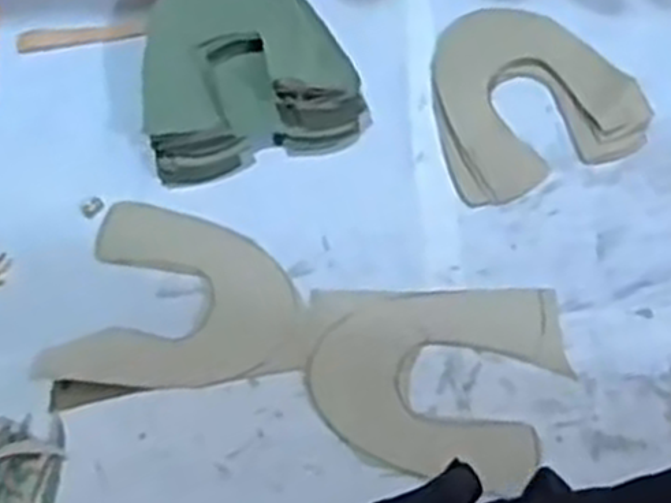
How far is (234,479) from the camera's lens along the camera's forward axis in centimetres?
74.0

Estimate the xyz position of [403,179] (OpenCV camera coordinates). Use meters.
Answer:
(0.056, -0.058, 0.846)

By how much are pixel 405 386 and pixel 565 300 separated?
140 mm

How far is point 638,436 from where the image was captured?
735 mm

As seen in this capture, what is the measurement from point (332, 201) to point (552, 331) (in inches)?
7.99

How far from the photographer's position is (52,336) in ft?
2.625

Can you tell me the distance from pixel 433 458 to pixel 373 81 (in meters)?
0.330

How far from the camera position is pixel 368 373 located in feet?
2.530

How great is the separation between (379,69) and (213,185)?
0.584 feet

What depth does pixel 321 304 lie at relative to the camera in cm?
80.0

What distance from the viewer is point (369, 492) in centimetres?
72.9

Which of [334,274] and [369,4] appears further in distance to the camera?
[369,4]

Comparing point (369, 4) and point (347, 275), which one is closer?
point (347, 275)

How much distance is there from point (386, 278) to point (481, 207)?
0.326ft

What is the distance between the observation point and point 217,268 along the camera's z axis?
81.6 cm

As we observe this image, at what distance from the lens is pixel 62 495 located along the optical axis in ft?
2.435

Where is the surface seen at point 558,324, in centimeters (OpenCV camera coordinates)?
(16.7, 5.5, 78.0)

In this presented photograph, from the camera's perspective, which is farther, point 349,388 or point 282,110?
point 282,110

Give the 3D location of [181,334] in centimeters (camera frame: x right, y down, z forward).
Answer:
(-11.7, 6.3, 79.4)

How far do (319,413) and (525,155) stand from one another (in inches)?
10.75

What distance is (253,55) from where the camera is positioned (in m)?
0.870
